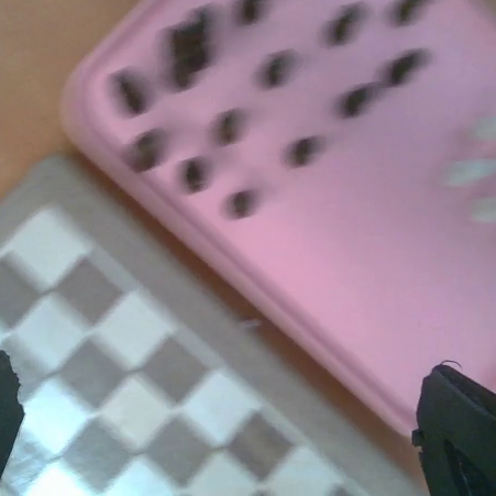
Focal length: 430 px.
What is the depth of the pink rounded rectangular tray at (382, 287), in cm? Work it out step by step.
Actual span ~ 23.5 cm
Opposite edges: (239, 291), (486, 12)
Apparent span = sqrt((486 - 239)**2 + (291 - 12)**2) = 373 px
Distance from the camera = focal length * actual span / apparent span = 430 * 23.5 / 373 = 27.1 cm
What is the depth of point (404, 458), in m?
0.25
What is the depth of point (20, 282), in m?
0.22
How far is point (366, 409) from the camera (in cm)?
25.3
